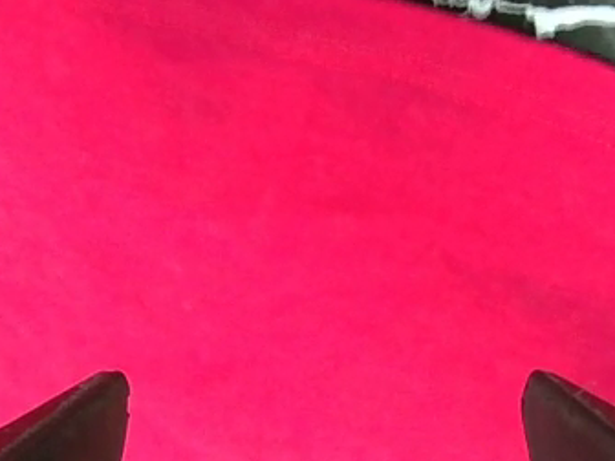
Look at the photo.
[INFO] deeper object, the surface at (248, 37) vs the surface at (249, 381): the surface at (249, 381)
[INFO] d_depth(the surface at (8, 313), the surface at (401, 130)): 6.5 cm
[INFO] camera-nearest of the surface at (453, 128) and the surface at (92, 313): the surface at (453, 128)
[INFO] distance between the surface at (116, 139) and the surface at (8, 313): 9.3 cm
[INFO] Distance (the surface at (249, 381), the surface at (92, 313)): 6.3 cm
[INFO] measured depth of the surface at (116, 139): 22.3 cm
